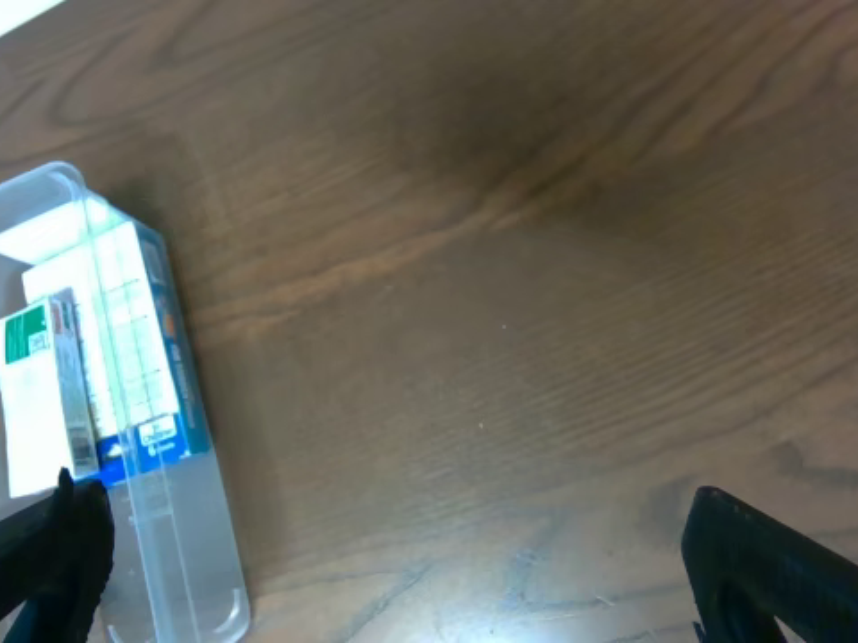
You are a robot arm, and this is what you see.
Input: sideways and vertical correction to aim the gripper at the container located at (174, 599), in centimetres?
Output: left: 13.2 centimeters, then down: 21.9 centimeters
